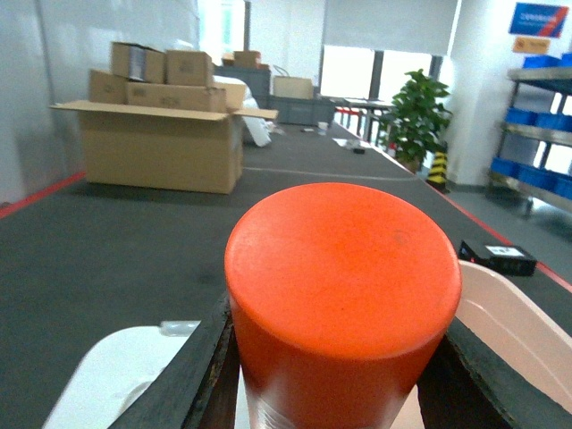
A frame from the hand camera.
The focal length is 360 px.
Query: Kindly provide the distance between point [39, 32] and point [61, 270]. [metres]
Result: Around 0.79 meters.
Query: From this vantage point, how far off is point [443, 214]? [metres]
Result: Approximately 1.12 meters.
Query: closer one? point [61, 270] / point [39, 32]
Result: Point [61, 270], I think.
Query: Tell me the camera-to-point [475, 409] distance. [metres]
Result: Approximately 0.07 meters.
